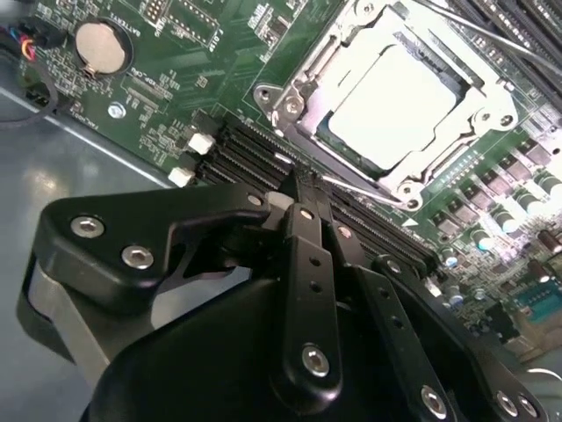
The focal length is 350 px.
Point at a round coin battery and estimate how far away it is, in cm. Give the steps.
Location: (99, 46)
Opposite edges: (75, 52), (130, 41)
Apparent size = sqrt((130 - 75)**2 + (52 - 41)**2) = 56 px
Real size ~ 2.3 cm
Distance = focal length * real size / apparent size = 350 * 2.3 / 56 = 14.4 cm
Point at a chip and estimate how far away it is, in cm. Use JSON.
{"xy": [395, 92], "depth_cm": 14.4}
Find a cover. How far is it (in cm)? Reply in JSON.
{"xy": [329, 66], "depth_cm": 14.1}
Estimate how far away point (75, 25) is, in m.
0.143
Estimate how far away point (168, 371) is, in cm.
5.6
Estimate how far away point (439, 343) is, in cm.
9.4
